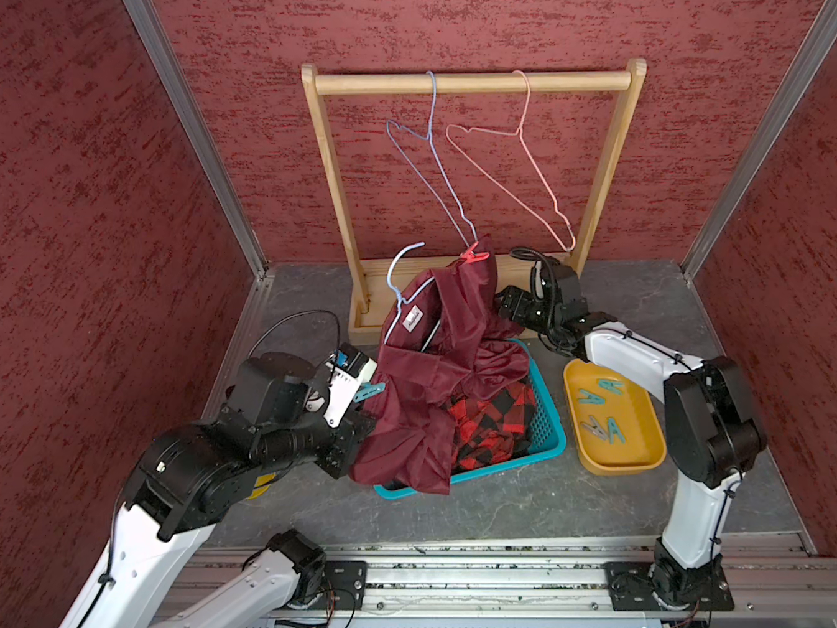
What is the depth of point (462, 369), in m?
0.80
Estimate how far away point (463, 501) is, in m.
0.85
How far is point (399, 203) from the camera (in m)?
1.11
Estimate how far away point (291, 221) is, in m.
1.16
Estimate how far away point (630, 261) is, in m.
1.25
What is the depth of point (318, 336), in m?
1.10
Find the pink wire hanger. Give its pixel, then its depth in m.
(568, 224), 0.777 m
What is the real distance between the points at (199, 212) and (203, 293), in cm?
17.6
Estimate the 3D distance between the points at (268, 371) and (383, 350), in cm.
16.6
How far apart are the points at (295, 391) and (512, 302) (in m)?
0.52
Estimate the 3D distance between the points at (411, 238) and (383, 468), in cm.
66.9
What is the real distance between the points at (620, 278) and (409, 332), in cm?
79.1
